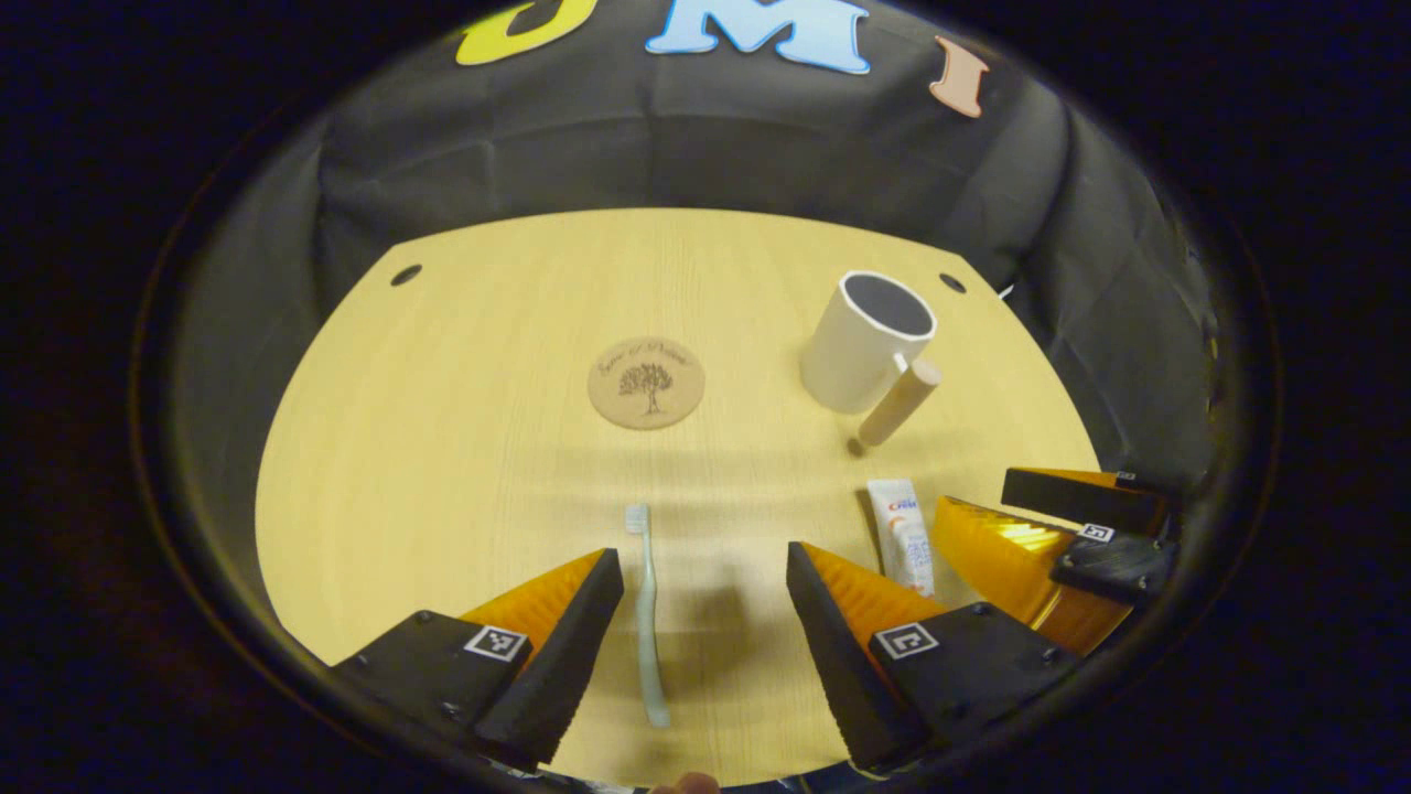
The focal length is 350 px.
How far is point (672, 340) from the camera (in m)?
0.33
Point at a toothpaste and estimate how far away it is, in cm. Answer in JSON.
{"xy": [904, 538], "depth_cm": 19.1}
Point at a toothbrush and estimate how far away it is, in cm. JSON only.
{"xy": [644, 635], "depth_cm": 16.9}
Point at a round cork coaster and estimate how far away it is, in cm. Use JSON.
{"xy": [644, 376], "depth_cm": 29.3}
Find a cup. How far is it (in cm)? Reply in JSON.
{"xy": [874, 332], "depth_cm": 21.3}
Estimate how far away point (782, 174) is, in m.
0.51
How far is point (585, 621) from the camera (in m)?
0.09
